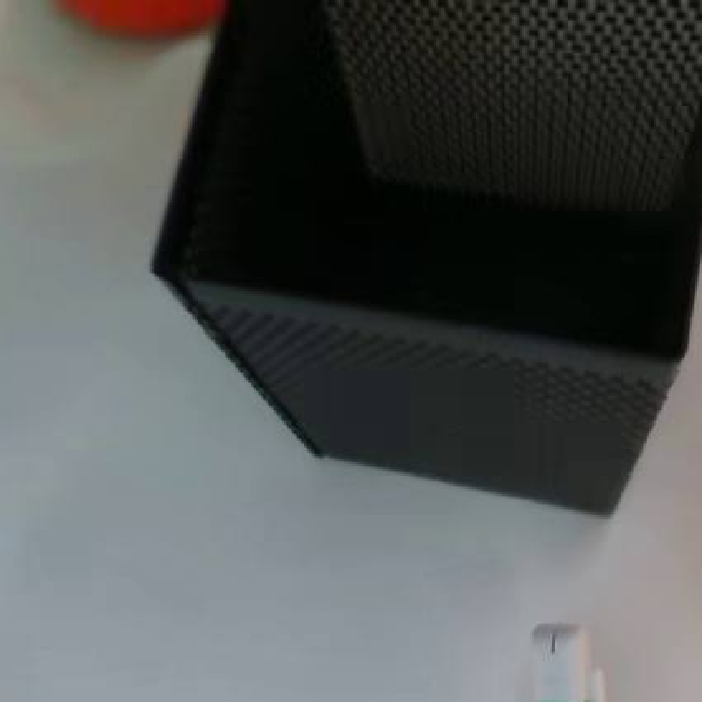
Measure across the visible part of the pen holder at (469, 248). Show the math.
Actual size ≈ 7.2 cm
Edge pixels: (178, 170), (699, 262)
Apparent size = √((699 − 178)² + (262 − 170)²) = 529 px
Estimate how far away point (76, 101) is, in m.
0.284
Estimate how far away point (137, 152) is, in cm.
27.7
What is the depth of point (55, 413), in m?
0.260
